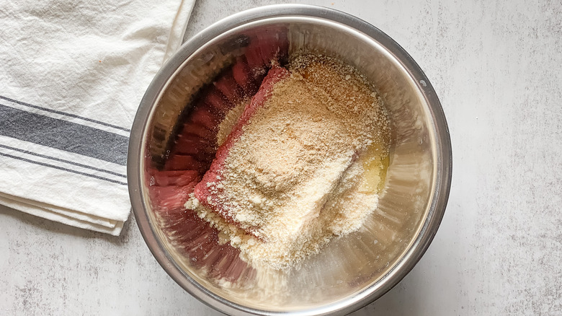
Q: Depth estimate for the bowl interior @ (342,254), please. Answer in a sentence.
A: It's 0.554 m away.
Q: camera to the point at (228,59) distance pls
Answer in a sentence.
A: It's 0.532 m away.
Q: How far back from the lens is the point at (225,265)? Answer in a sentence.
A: It's 0.550 m away.
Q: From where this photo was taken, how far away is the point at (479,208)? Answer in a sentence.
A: It's about 0.585 m away.
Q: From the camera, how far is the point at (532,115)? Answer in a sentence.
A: Its depth is about 0.590 m.
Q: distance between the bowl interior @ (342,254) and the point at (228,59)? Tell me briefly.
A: Around 0.186 m, point to point.
